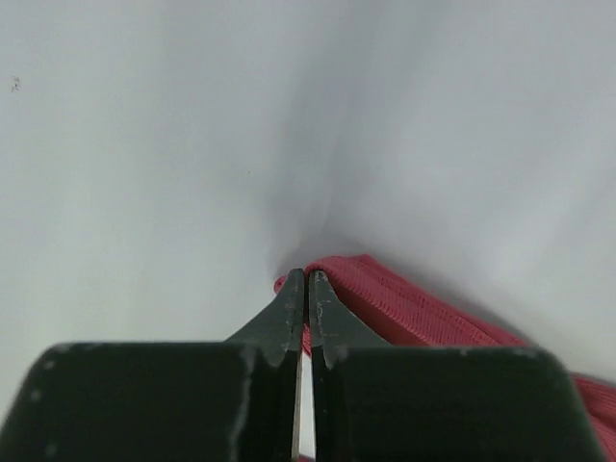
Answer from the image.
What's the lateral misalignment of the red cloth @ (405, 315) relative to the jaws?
1.7 in right, approximately.

